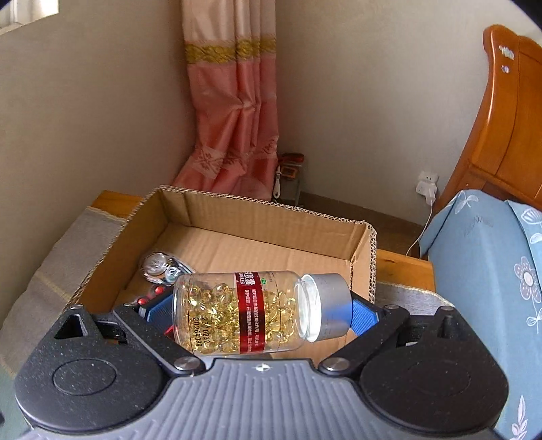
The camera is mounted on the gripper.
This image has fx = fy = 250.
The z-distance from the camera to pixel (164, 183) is 69 cm.
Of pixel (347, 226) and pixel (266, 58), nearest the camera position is pixel (347, 226).
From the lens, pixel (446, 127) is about 68 cm away.
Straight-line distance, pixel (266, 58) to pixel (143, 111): 35 cm.
